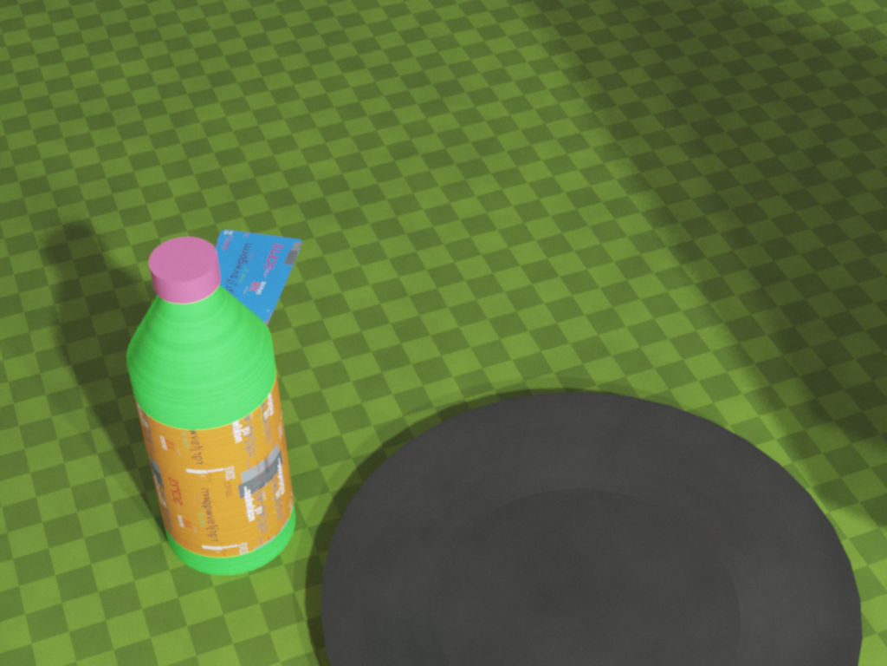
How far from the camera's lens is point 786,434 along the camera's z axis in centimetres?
82.3

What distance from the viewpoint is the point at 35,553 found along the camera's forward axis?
772mm

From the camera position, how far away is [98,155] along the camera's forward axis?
3.326 feet

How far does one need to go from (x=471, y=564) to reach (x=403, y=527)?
40 millimetres

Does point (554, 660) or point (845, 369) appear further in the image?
point (845, 369)

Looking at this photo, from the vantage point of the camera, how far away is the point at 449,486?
2.578ft

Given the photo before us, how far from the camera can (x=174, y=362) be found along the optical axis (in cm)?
66.7

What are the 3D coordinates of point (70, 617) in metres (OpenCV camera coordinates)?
(-0.186, 0.142, 0.744)

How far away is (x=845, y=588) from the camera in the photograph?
72.6 cm

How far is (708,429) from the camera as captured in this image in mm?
801

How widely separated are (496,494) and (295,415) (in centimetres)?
12.9

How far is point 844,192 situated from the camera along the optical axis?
0.973 meters

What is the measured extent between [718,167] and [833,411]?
0.224 m

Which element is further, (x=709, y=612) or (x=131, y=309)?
(x=131, y=309)

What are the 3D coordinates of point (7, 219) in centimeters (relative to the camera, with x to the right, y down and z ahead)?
(-28.3, -7.3, 96.6)

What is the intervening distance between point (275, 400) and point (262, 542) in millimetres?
86

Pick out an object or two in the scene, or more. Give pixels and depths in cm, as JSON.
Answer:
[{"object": "bottle", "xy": [210, 415], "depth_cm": 67.8}]

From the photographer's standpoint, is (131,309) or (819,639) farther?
(131,309)
